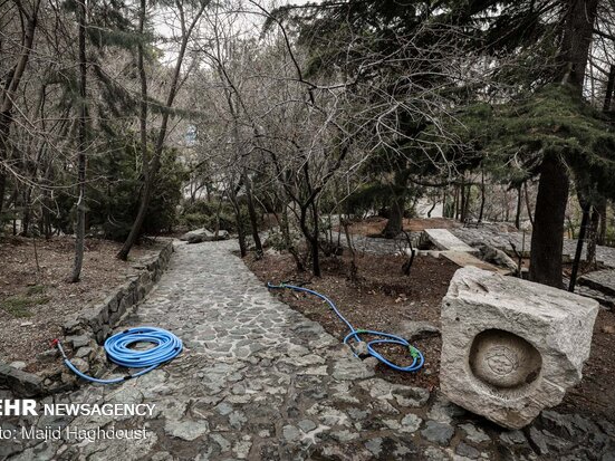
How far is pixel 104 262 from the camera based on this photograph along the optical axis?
689 centimetres

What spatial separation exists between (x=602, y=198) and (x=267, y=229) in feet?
41.7

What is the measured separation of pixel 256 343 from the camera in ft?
14.5

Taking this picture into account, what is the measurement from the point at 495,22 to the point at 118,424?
686 cm

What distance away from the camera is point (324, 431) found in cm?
283

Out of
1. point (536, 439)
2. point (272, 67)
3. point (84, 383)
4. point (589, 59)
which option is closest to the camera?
point (536, 439)

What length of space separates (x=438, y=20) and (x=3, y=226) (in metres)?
9.70

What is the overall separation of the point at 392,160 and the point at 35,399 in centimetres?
552

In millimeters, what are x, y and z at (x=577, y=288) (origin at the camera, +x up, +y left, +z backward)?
(-1261, -5851, -7615)

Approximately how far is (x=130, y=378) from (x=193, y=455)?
1.44 m

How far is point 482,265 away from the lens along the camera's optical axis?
313 inches

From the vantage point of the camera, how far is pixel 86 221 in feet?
30.1

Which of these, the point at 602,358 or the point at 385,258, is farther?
the point at 385,258

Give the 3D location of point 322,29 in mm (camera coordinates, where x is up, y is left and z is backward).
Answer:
(3401, -233, -5724)

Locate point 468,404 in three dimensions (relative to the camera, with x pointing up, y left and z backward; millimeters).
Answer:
(-1456, -1337, -2886)

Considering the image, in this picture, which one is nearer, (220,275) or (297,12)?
(297,12)

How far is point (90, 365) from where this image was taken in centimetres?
354

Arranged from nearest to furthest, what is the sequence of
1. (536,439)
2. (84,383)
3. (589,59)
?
(536,439) < (84,383) < (589,59)

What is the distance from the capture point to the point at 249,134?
7055 millimetres

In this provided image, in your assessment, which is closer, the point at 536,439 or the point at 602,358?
the point at 536,439

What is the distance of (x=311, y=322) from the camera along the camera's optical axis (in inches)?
201

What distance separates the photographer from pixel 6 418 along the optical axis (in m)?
2.88

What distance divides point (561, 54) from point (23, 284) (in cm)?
828
